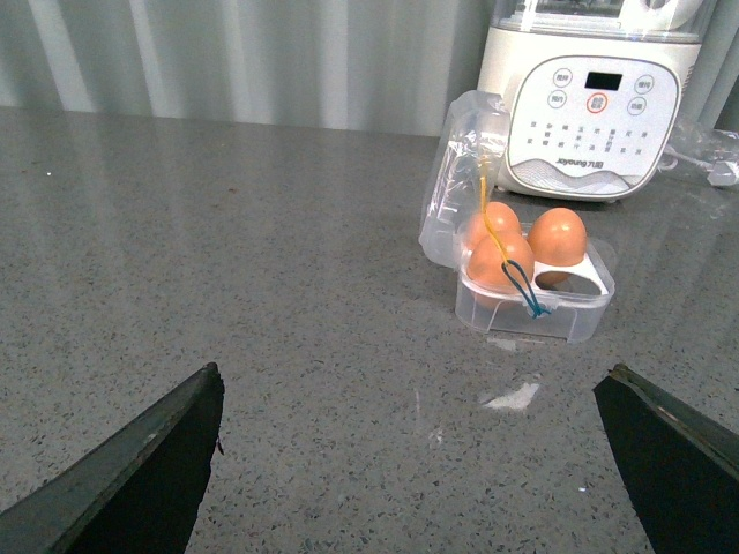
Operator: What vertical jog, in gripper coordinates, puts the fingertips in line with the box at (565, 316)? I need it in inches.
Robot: down by 3.9
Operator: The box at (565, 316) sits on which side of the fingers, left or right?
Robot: right
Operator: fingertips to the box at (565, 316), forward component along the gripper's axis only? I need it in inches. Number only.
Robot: 6.7
